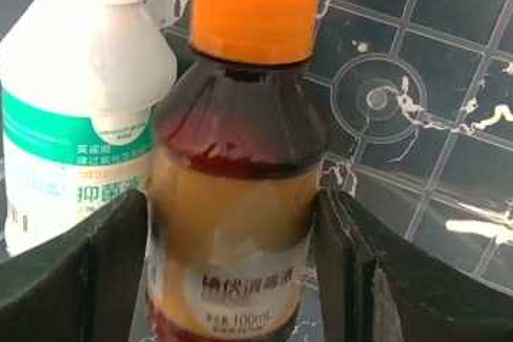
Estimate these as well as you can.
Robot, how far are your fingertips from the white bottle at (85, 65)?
2.0 inches
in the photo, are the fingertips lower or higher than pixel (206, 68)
lower
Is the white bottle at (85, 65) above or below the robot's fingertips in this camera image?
above
